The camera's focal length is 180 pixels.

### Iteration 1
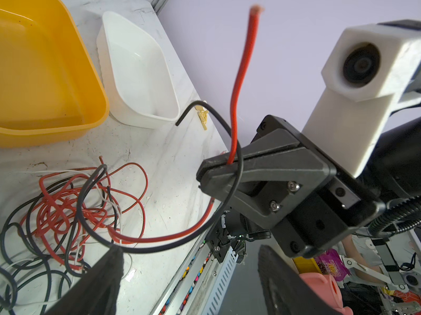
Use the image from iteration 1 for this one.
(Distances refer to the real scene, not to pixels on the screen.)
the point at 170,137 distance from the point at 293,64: 0.461 metres.

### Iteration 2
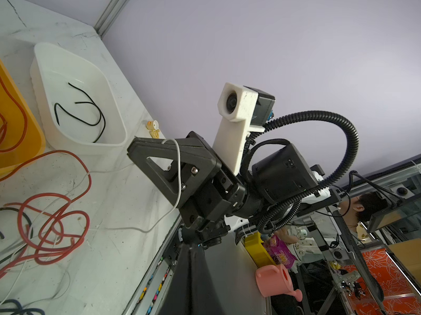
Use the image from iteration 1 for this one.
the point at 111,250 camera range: 0.080 metres.

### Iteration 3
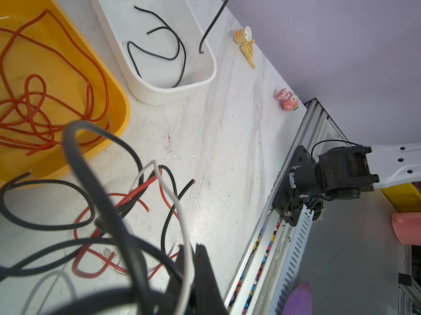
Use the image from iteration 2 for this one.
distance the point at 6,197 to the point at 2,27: 0.372 metres.
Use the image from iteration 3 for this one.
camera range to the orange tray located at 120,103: 0.226 metres.
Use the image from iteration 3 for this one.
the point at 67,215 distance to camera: 0.213 metres.
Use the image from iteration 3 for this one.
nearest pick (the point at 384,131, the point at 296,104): The point at 296,104.
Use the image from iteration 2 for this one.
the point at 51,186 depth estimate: 0.299 metres.
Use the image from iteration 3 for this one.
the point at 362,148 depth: 0.354 metres.
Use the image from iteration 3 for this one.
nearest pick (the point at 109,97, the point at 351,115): The point at 109,97.
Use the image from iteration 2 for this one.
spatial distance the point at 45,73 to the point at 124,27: 0.434 metres.
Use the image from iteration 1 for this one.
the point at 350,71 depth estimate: 0.113 metres.
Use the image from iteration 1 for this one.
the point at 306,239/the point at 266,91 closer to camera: The point at 306,239.
